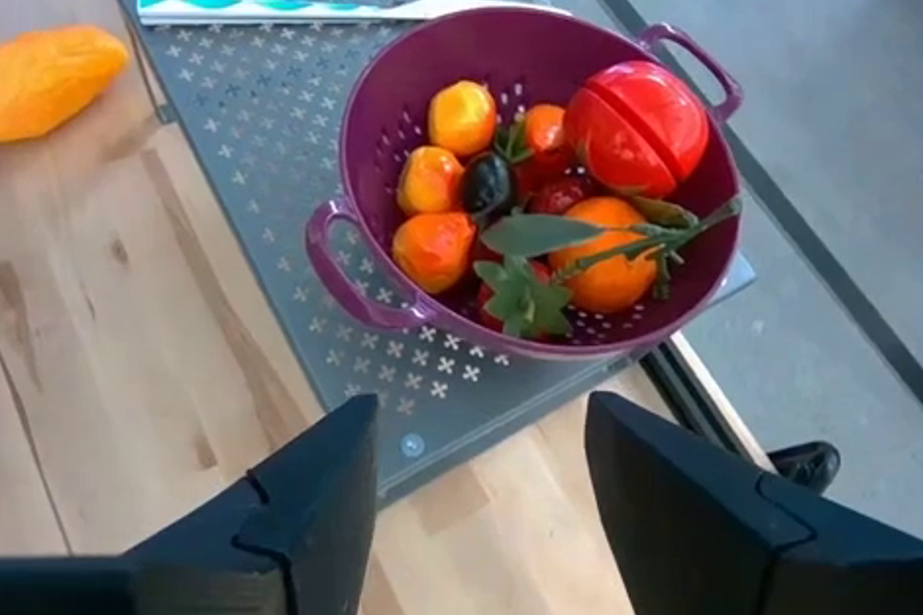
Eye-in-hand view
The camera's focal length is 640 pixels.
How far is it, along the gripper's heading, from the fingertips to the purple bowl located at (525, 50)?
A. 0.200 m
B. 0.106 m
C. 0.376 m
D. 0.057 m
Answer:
A.
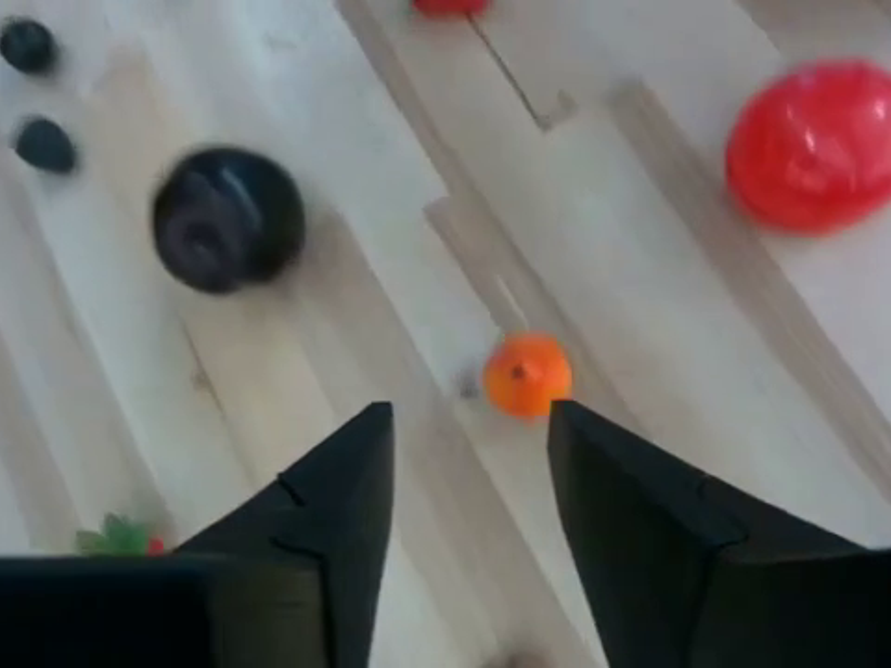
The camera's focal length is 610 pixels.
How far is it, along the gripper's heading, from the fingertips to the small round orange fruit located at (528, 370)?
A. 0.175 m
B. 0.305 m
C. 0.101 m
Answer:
C.
